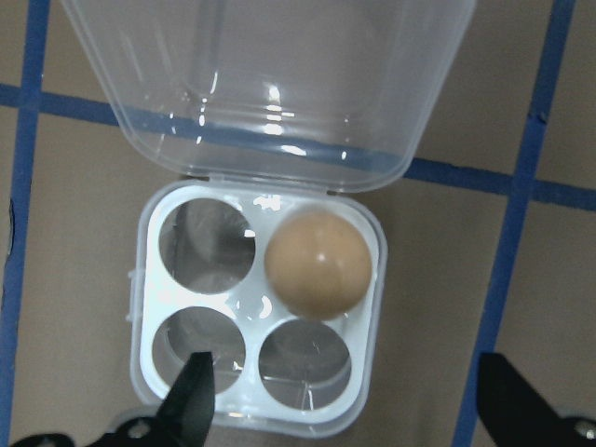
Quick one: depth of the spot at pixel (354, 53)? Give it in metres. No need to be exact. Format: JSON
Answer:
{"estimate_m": 0.20}
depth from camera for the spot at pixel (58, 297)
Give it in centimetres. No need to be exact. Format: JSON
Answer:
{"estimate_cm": 22}
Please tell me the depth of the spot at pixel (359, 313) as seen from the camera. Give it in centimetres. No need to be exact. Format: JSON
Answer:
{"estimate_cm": 18}
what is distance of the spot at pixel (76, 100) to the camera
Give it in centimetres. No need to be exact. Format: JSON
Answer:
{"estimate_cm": 20}
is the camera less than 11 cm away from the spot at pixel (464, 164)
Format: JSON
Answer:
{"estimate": false}
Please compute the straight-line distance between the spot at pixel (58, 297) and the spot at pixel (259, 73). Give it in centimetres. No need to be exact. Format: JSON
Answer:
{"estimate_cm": 15}
